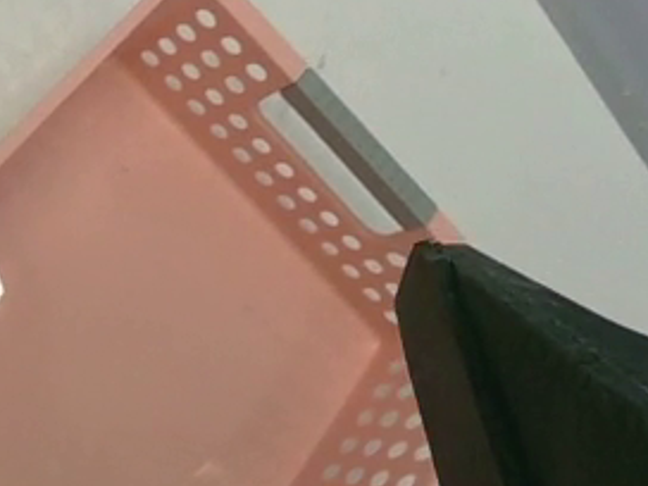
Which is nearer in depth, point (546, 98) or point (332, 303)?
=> Looking at point (546, 98) and point (332, 303), the camera sits closer to point (332, 303).
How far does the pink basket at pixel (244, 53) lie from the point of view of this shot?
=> The distance between the lens and the pink basket at pixel (244, 53) is 40.7 cm.
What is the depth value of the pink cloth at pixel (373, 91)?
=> I'd need a view that shows the pink cloth, and this one doesn't.
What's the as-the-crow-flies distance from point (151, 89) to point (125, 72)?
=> Straight-line distance, point (151, 89) to point (125, 72): 1.4 cm.
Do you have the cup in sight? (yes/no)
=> no
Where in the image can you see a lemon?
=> No lemon in view, so I can't say.
